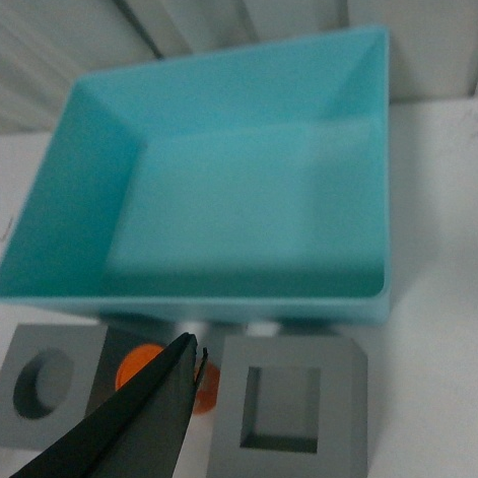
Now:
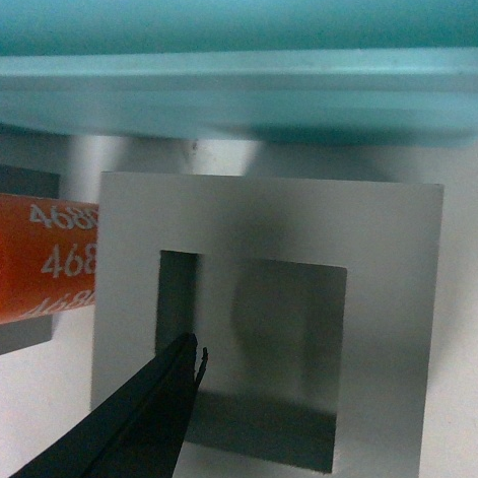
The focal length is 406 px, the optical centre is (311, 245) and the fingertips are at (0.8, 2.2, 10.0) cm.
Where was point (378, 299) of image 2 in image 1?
[332, 379]
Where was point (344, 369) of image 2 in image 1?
[320, 412]
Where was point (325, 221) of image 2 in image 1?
[311, 351]
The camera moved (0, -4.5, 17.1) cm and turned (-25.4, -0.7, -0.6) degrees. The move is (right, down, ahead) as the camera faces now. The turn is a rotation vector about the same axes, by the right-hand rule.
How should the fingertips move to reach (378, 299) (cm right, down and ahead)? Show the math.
Same point in image 1: (332, 379)
Lens distortion: small
Without the rotation = (332, 379) rotated by (25.4, 0.7, 0.6) degrees = (336, 194)
Disparity in y = 194 - 299 = -105 px
Pixels from centre = 194 - 245 = -51 px
Depth = (focal length * move down - pixels from centre * move ahead) / disparity = (406 * (-4.5) - (-51) * 17.1) / (-105) = (-1827 - (-872.1)) / (-105) = -954.9 / (-105) = 9.1 cm
Right of the camera = (x - centre x) * depth / focal length = (378 - 311) * 9.1 / 406 = 1.5 cm
Down from the camera = (y - centre y) * depth / focal length = (299 - 245) * 9.1 / 406 = 1.2 cm
From the fingertips = (right, down, depth) - fingertips = (1.5, 1.2, 9.1) - (0.8, 2.2, 10.0) = (0.7, -1.0, -0.9) cm
If I closed now, would that point be between the fingertips? maybe
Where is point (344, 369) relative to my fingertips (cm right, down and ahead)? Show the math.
Same point in image 1: (320, 412)
Lens distortion: small
Without the rotation = (320, 412) rotated by (25.4, 0.7, 0.6) degrees = (323, 224)
Disparity in y = 224 - 369 = -145 px
Pixels from centre = 224 - 245 = -21 px
Depth = (focal length * move down - pixels from centre * move ahead) / disparity = (406 * (-4.5) - (-21) * 17.1) / (-145) = (-1827 - (-359.1)) / (-145) = -1467.9 / (-145) = 10.1 cm
Right of the camera = (x - centre x) * depth / focal length = (344 - 311) * 10.1 / 406 = 0.8 cm
Down from the camera = (y - centre y) * depth / focal length = (369 - 245) * 10.1 / 406 = 3.1 cm
From the fingertips = (right, down, depth) - fingertips = (0.8, 3.1, 10.1) - (0.8, 2.2, 10.0) = (0.0, 0.9, 0.1) cm
If I closed now, would that point be between the fingertips? yes
